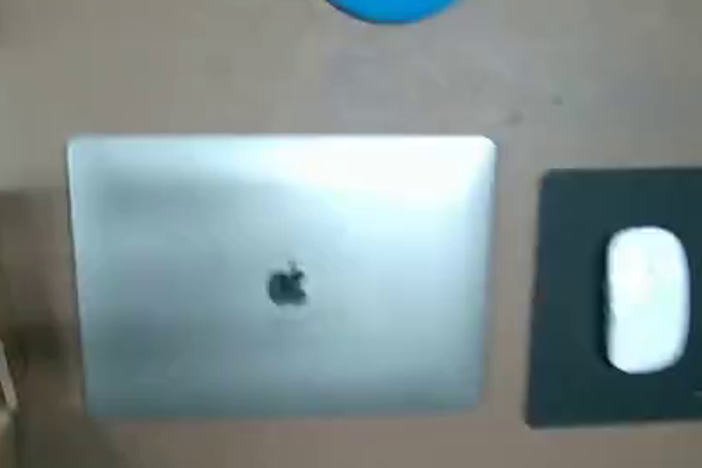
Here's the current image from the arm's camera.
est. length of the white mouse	11.3 cm
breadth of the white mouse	6.2 cm
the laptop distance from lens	51.2 cm
